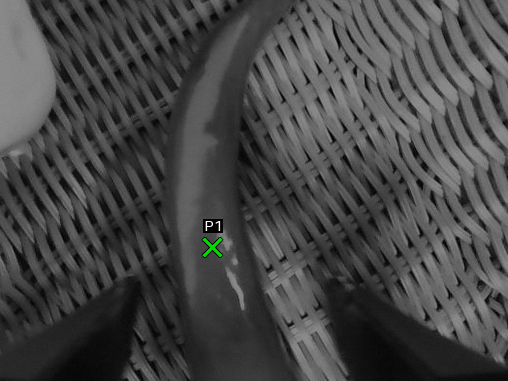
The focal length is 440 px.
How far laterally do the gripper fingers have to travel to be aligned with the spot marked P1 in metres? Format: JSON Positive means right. {"right_m": -0.006}
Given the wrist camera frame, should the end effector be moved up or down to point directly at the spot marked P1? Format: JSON {"estimate": "up"}
